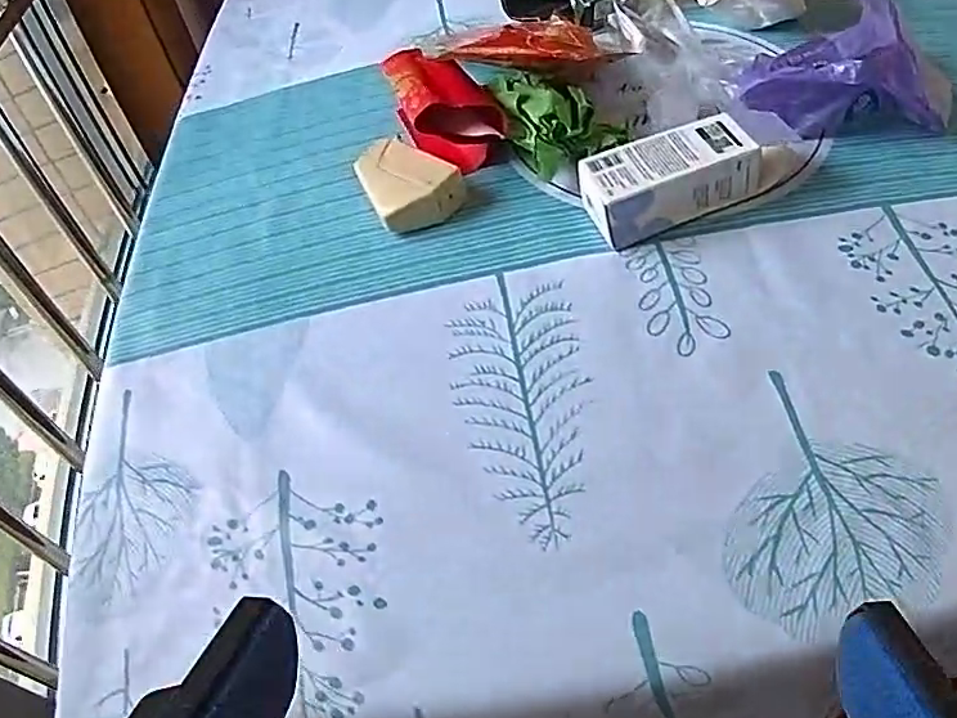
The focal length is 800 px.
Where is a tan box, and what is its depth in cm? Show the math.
Pixel: (410, 185)
Edge pixels: (374, 210), (438, 159)
Apparent size = sqrt((438 - 374)^2 + (210 - 159)^2) = 82 px
Actual size: about 4.6 cm
Distance = focal length * actual size / apparent size = 800 * 4.6 / 82 = 44.9 cm
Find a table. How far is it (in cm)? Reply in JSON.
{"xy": [533, 427], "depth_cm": 35.8}
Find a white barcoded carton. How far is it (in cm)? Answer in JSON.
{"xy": [668, 176], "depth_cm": 38.9}
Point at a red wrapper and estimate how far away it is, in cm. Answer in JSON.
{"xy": [449, 108], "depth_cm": 41.8}
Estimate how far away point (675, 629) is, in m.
0.302
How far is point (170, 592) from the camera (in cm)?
32.9
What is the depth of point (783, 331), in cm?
37.4
